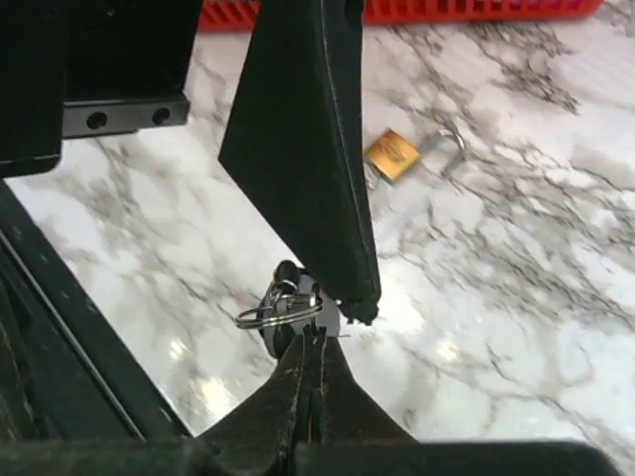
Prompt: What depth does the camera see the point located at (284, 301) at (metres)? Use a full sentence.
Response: In this image, the depth of the point located at (284, 301) is roughly 0.154 metres.

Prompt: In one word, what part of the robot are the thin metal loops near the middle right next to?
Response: Gripper

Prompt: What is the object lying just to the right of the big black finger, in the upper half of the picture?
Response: A brass padlock

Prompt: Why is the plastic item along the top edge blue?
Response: The plastic item along the top edge is red, not blue.

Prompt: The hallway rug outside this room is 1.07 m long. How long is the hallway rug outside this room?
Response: The hallway rug is 1.07 m long.

